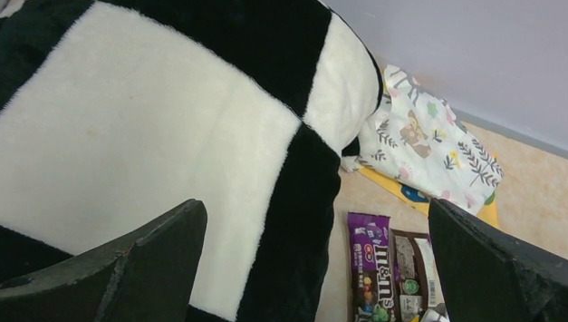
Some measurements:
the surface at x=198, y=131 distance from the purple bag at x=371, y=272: 0.297m.
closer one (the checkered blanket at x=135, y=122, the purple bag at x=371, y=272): The checkered blanket.
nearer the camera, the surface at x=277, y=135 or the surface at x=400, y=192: The surface at x=277, y=135.
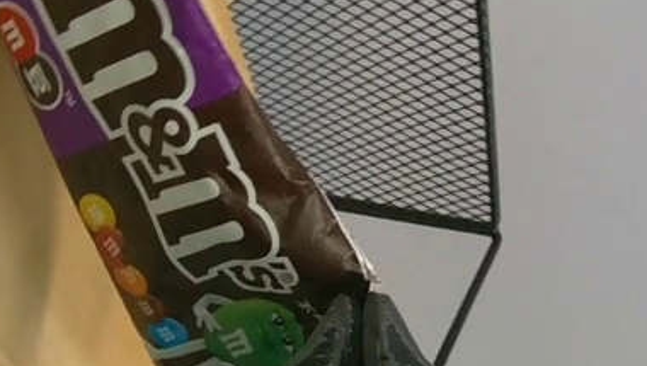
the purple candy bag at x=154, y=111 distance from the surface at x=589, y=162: 0.360m.
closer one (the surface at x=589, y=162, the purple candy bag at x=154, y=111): The purple candy bag at x=154, y=111.
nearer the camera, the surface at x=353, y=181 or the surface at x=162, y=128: The surface at x=162, y=128.
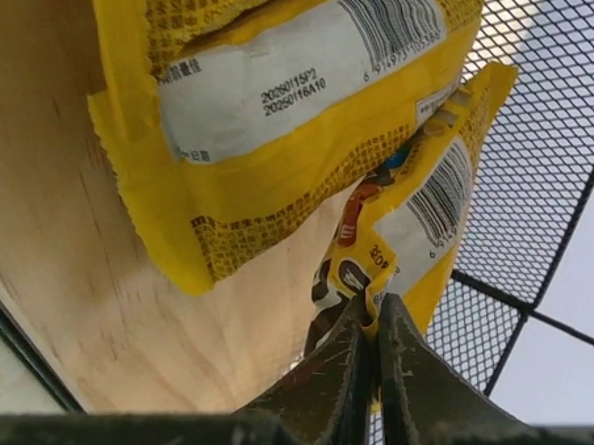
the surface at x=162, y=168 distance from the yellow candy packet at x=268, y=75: 0.027m.
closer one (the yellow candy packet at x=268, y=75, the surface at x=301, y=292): The yellow candy packet at x=268, y=75.
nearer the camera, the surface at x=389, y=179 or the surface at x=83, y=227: The surface at x=83, y=227.
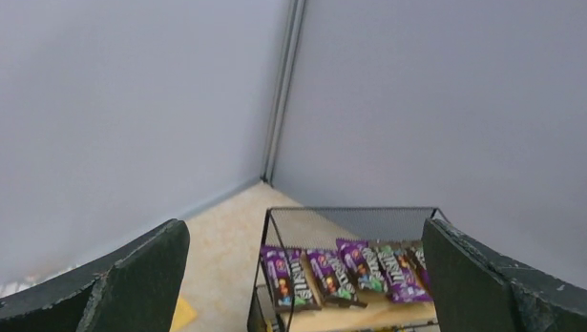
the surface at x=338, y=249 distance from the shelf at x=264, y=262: 0.120m.
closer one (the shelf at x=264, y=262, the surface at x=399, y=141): The shelf at x=264, y=262.
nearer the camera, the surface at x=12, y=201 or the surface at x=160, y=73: The surface at x=12, y=201.
